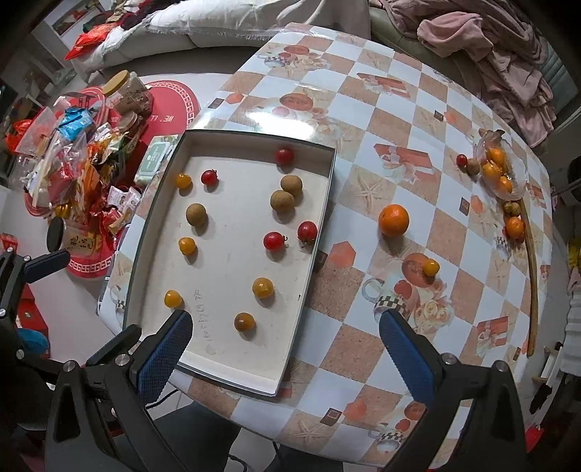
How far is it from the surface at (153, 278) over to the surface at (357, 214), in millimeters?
279
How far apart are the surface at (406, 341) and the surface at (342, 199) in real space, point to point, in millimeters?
212
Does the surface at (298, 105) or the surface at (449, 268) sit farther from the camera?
surface at (298, 105)
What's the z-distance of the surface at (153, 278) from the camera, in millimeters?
262
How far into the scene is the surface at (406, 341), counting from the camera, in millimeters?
81
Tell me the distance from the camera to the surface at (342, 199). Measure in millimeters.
267
